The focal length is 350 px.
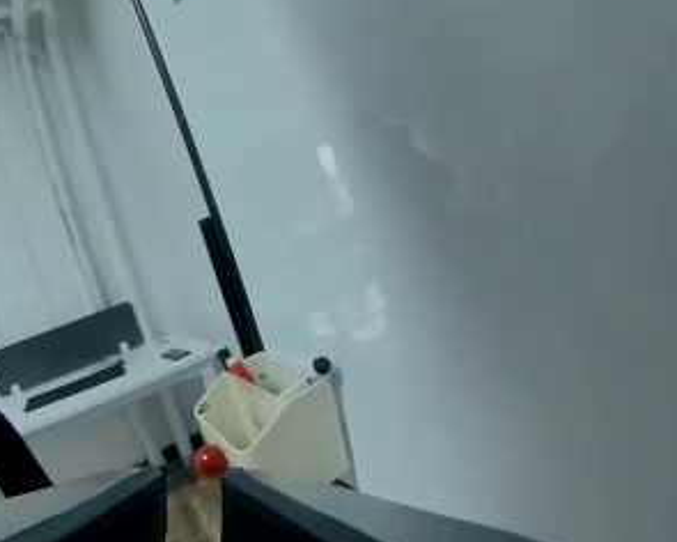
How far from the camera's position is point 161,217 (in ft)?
5.175

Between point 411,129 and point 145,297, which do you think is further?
point 145,297

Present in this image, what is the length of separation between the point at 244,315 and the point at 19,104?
210.4 cm

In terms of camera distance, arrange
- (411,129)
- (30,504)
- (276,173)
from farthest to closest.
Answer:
(276,173) → (411,129) → (30,504)

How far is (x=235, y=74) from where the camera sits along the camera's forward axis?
0.254 meters

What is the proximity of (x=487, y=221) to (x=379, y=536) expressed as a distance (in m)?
0.141

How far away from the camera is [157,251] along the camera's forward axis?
1770 mm

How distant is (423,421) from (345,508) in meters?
0.171

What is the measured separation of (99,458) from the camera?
4.730ft

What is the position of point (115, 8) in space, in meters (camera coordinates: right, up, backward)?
(-0.895, 1.261, -1.156)

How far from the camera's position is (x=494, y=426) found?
198 mm

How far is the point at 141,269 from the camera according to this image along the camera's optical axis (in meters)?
1.713

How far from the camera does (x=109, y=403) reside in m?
0.998

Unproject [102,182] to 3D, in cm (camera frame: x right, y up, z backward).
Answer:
(-127.7, 53.2, -159.7)

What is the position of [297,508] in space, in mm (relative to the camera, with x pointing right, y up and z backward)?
(-7, -61, -79)

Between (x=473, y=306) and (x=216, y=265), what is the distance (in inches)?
11.11

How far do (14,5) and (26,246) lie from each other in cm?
138.5

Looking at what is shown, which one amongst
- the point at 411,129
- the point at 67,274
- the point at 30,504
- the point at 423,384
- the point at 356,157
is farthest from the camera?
the point at 67,274

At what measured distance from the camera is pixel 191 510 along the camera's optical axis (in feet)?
4.390

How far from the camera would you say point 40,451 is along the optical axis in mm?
1211

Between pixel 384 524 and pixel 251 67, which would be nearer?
pixel 384 524

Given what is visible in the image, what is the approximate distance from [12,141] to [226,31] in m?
1.987
